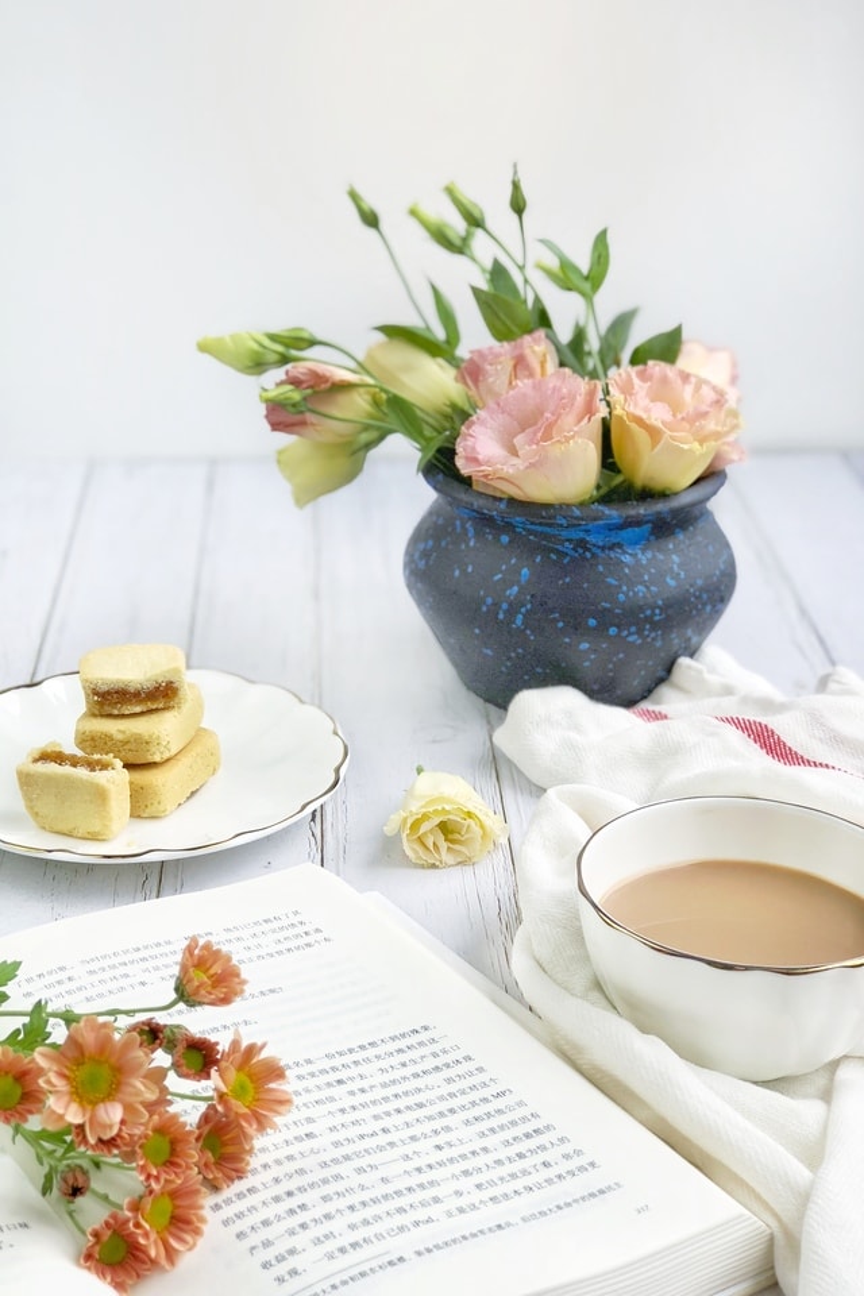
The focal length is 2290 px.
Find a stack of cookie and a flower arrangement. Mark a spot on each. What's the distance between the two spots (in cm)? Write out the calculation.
Stack of cookie: pixel (124, 747), depth ≈ 92.4 cm
Flower arrangement: pixel (501, 385), depth ≈ 97.9 cm
Offset in the image plane ≈ 21.7 cm
Depth offset = 97.9 - 92.4 = 5.5 cm
Distance = √(offset in the image plane² + depth offset²) = √(21.7² + 5.5²) = 22.4 cm
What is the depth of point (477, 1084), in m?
0.753
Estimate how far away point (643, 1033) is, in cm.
77.0
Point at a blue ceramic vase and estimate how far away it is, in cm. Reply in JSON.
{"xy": [569, 589], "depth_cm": 99.0}
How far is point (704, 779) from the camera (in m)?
0.919
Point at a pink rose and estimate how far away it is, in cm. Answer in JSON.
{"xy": [536, 440], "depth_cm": 95.1}
